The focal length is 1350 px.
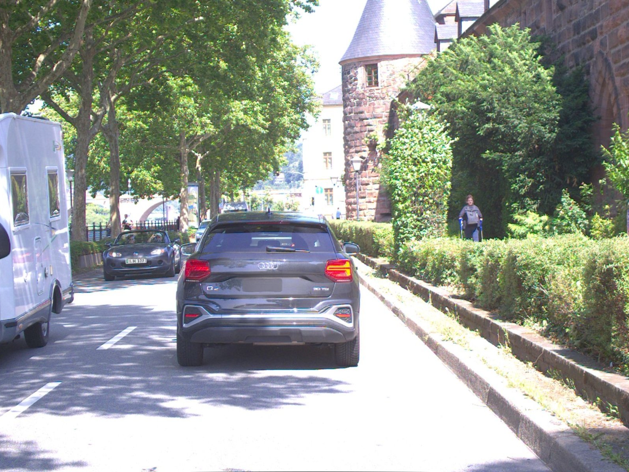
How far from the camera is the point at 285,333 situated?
40.2ft

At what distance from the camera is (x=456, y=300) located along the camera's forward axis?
1783 cm

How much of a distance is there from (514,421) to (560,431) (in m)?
1.28

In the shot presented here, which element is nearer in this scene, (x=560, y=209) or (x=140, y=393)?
(x=140, y=393)

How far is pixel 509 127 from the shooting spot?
1442 inches

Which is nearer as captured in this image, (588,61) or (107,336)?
(107,336)

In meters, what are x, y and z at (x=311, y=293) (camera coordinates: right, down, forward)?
(-0.03, 0.52, 12.35)

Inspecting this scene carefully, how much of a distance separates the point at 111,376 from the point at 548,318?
437 centimetres

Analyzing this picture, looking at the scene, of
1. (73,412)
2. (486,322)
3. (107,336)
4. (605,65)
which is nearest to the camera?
(73,412)

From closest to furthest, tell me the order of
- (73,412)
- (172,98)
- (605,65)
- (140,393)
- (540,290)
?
1. (73,412)
2. (140,393)
3. (540,290)
4. (605,65)
5. (172,98)

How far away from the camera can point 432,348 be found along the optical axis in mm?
15086

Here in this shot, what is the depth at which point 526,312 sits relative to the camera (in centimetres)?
1359

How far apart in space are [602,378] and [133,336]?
844cm

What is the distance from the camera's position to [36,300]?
1375cm

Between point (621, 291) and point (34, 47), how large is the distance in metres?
45.6

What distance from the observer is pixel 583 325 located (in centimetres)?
1060

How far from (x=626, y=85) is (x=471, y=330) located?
20.3 m

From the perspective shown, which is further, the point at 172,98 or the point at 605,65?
the point at 172,98

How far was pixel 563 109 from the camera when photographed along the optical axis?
35342 mm

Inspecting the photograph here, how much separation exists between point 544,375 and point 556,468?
3.14 meters

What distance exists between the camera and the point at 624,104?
118 feet

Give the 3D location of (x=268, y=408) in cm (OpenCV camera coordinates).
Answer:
(-36, 133, 1051)

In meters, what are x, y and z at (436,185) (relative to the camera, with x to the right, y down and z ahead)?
(2.41, -0.99, 26.56)
